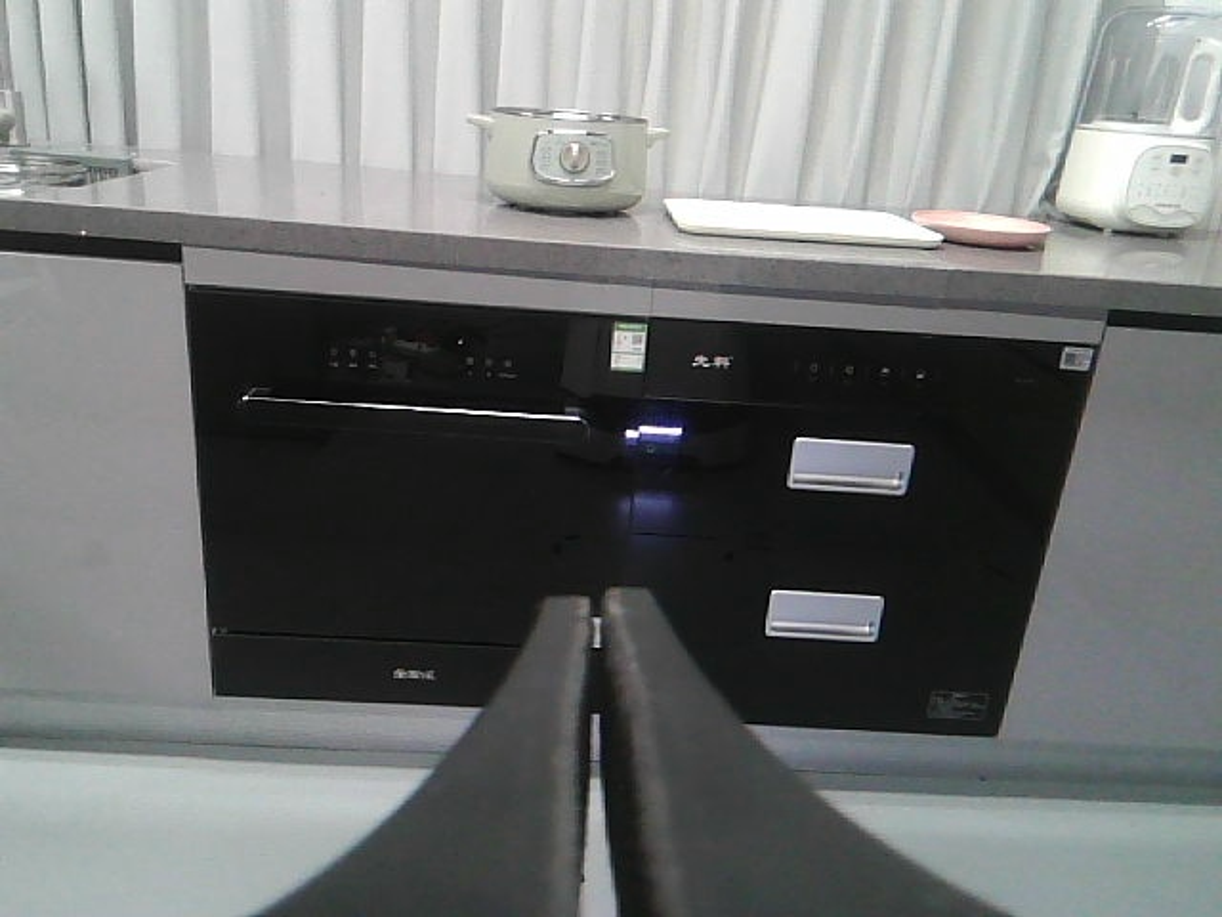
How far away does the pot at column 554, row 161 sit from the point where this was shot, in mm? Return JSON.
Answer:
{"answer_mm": 1310}
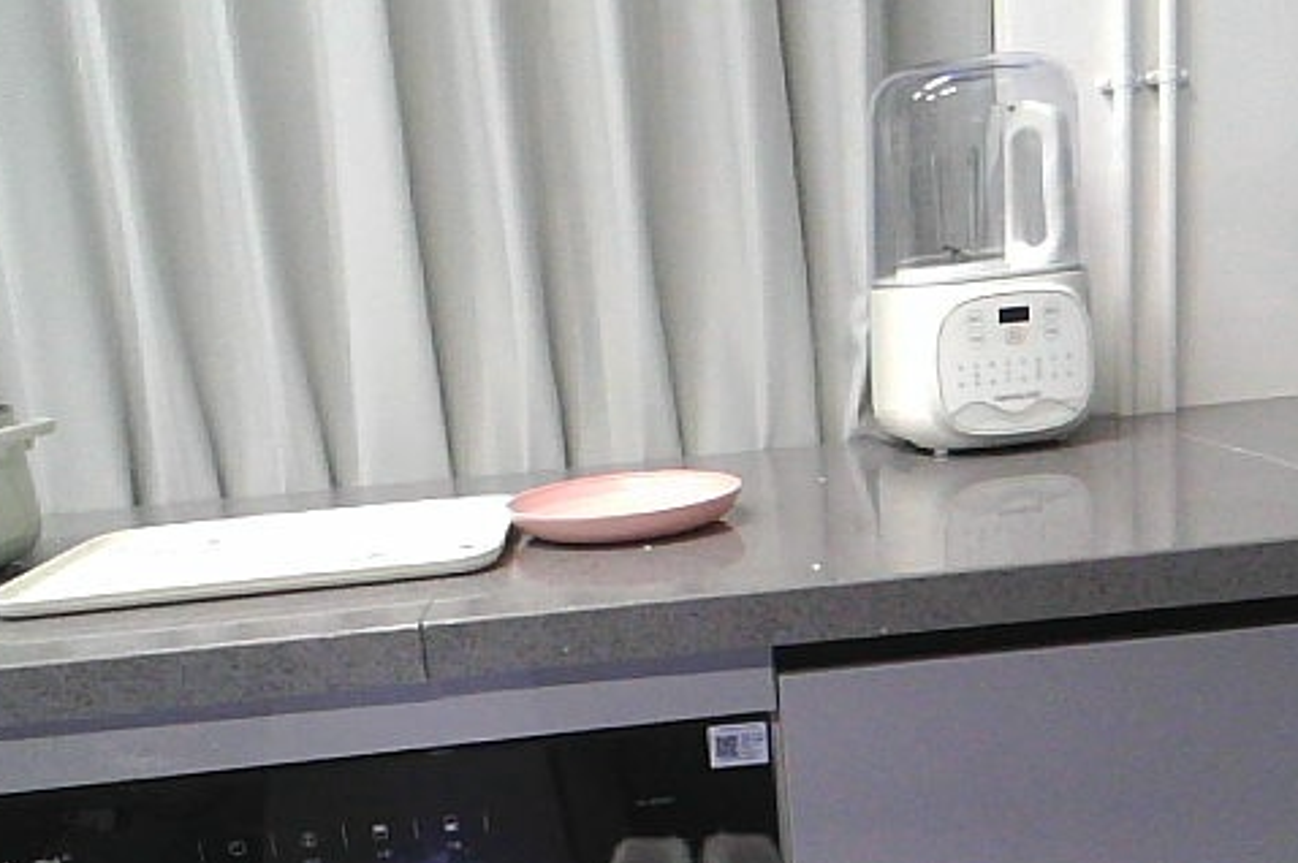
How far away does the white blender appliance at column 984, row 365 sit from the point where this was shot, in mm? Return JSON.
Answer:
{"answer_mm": 1270}
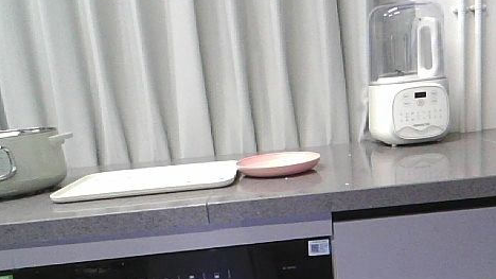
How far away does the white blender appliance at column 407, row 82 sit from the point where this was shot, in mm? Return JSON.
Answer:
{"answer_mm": 1350}
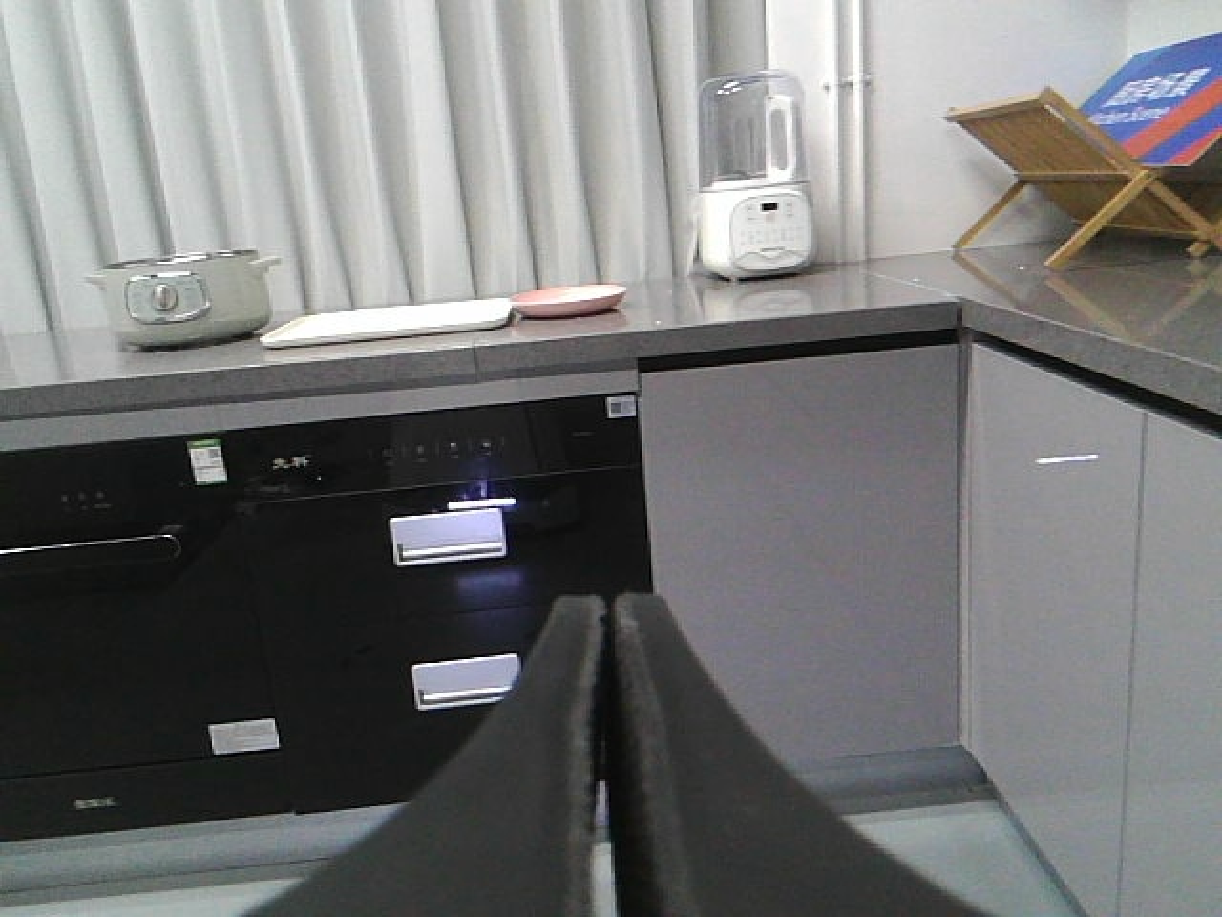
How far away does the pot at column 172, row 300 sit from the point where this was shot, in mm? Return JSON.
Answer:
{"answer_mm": 1456}
